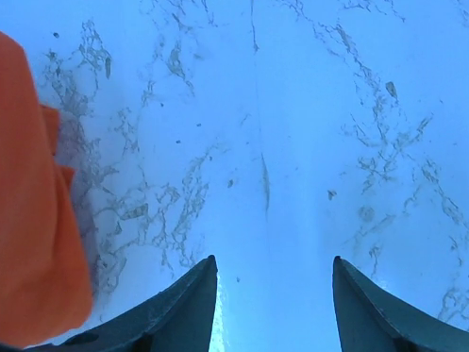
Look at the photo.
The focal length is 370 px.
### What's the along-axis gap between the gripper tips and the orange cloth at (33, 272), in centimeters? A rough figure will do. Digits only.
5

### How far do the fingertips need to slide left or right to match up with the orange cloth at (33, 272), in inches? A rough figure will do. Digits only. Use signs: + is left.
6

